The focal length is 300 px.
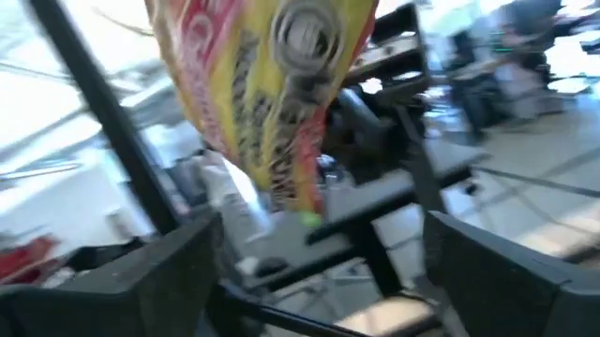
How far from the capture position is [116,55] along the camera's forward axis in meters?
3.852

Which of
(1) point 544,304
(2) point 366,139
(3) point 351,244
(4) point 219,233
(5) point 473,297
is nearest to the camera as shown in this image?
(1) point 544,304

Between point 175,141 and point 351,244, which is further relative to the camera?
point 175,141

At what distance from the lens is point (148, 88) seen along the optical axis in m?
3.952

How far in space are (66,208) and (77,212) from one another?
0.144 m

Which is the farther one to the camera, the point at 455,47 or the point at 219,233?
the point at 455,47

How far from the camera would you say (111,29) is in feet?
12.399

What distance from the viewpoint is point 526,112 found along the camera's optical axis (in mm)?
3679

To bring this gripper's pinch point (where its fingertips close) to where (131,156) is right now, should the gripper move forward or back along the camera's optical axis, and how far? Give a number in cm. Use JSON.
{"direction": "forward", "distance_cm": 31.6}

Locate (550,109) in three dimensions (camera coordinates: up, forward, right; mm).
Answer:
(714, 3523, 2974)

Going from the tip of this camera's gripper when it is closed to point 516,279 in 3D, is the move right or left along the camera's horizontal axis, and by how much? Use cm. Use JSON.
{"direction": "right", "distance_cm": 3.9}

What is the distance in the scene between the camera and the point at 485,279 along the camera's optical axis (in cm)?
7.8

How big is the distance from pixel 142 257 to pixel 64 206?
4.939 metres

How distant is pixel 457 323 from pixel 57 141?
15.664 feet

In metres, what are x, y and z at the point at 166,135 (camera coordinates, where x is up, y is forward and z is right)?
(0.469, 4.001, -1.742)

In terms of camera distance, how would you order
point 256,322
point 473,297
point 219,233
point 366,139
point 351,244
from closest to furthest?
point 473,297 → point 219,233 → point 366,139 → point 256,322 → point 351,244

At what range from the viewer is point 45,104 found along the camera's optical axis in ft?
11.824

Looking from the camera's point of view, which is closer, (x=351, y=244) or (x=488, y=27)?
(x=351, y=244)

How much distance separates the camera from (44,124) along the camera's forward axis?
3.749 metres

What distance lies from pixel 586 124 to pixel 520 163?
0.753 meters

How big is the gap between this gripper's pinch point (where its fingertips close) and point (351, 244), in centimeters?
76.7

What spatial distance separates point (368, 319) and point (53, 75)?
14.012 ft

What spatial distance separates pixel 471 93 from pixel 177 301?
4543 millimetres

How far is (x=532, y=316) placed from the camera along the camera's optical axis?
0.065 meters

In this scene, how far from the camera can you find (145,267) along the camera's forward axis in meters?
0.064

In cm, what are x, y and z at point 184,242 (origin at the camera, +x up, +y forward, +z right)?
(-1.9, 7.8, -2.9)

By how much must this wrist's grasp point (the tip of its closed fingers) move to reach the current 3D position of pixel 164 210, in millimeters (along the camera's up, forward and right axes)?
(-37, 317, -199)
